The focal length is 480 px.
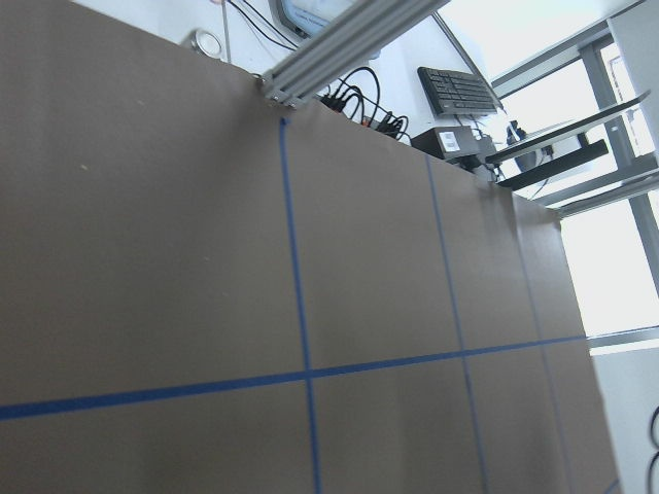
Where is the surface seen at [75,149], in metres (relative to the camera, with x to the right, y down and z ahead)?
(-0.233, -0.091, 0.439)

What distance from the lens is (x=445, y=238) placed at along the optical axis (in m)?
0.93

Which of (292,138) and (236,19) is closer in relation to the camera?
(292,138)

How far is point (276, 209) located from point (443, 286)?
399mm

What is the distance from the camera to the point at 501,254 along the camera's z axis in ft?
3.67

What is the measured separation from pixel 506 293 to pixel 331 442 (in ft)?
2.13

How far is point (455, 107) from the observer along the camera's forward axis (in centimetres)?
138.0

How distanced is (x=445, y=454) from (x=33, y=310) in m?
0.61

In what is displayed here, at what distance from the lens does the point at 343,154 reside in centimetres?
75.0

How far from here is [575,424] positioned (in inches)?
46.23

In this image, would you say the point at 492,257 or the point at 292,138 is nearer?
the point at 292,138

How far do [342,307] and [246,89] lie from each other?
317 mm

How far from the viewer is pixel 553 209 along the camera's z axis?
1524 mm

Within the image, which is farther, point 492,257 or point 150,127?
point 492,257

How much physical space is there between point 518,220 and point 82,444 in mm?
1146

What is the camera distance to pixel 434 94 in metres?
1.32

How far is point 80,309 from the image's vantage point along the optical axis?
0.41m

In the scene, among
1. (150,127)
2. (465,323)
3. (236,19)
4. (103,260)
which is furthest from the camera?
(465,323)

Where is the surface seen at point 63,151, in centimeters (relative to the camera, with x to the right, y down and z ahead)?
(-24.0, -8.8, 43.0)

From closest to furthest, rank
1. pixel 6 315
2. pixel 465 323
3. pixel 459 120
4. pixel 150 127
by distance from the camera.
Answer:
pixel 6 315
pixel 150 127
pixel 465 323
pixel 459 120

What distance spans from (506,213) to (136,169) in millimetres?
969

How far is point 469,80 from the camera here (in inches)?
60.55

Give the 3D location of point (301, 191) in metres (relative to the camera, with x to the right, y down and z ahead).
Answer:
(-0.039, -0.078, 0.652)
